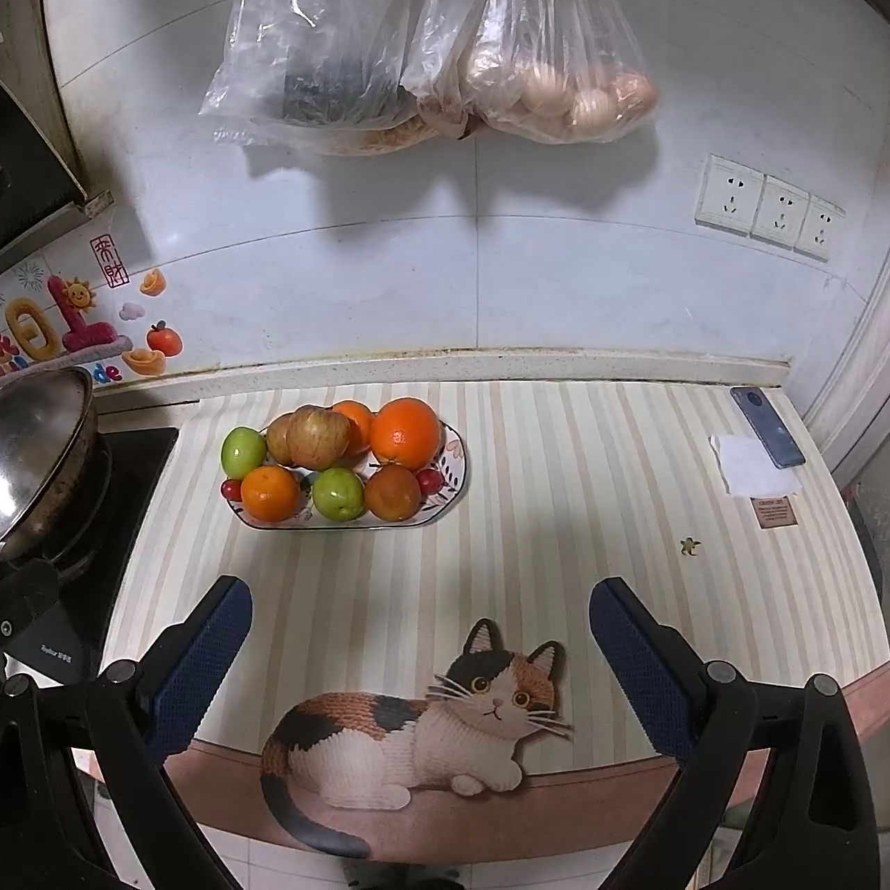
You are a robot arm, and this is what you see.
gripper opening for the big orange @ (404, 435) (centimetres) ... 7.5
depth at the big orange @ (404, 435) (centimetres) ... 42.9
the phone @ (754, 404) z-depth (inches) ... 20.0
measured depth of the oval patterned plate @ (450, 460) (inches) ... 18.7
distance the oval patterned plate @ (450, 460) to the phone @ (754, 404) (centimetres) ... 49.4
